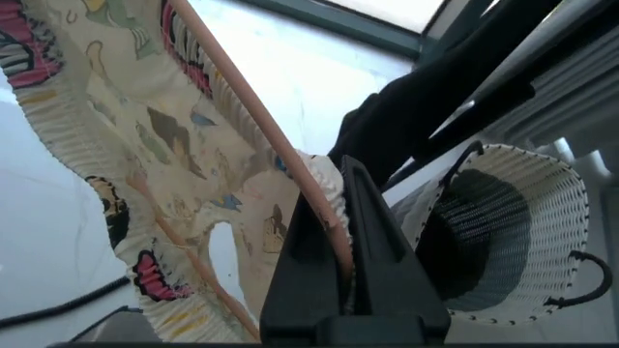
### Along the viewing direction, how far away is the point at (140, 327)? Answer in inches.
Roughly 24.6 inches.

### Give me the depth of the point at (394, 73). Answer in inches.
Roughly 42.3 inches.

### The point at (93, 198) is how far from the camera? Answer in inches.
Roughly 34.0 inches.

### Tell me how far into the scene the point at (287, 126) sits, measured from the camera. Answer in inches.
Roughly 38.9 inches.

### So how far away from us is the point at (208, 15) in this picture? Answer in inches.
Roughly 41.2 inches.

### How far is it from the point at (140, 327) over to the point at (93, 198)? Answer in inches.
Roughly 16.8 inches.

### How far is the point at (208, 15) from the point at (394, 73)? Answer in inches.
Roughly 25.9 inches.

